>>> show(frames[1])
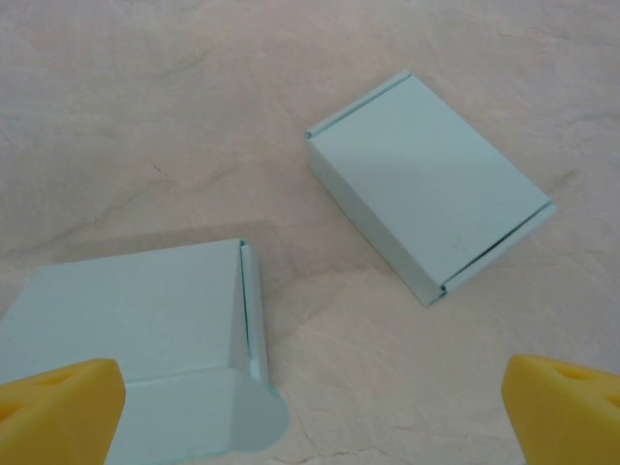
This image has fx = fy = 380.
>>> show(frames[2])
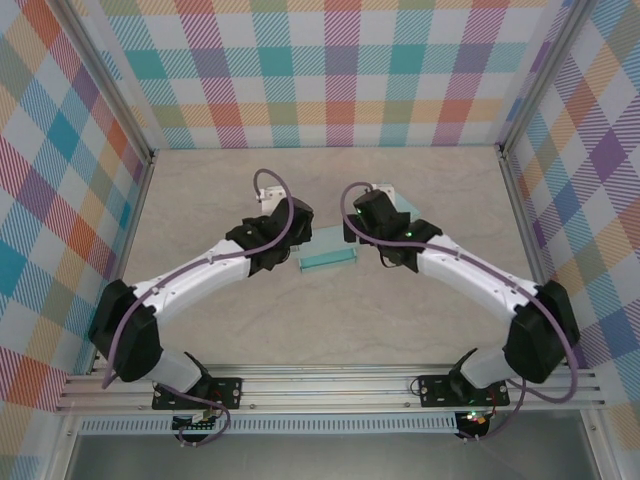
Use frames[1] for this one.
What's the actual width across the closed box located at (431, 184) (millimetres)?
153 millimeters
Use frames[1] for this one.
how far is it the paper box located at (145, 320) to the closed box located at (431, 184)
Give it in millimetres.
202 millimeters
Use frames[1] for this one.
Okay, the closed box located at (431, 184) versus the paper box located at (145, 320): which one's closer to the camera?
The paper box
